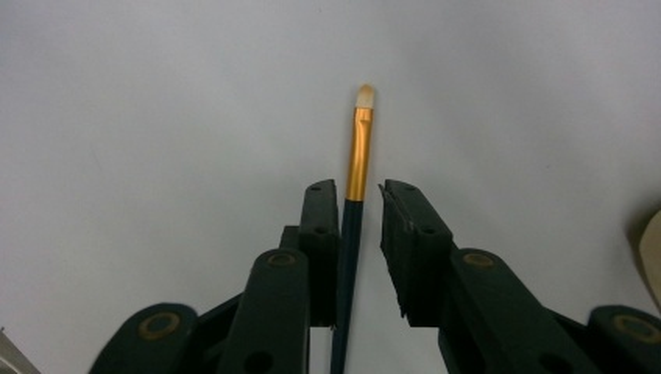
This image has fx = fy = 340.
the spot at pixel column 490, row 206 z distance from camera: 0.135 meters.
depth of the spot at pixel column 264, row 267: 0.067 meters.
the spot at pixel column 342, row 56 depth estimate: 0.128 meters.
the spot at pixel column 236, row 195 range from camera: 0.138 meters.
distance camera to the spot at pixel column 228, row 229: 0.141 meters.
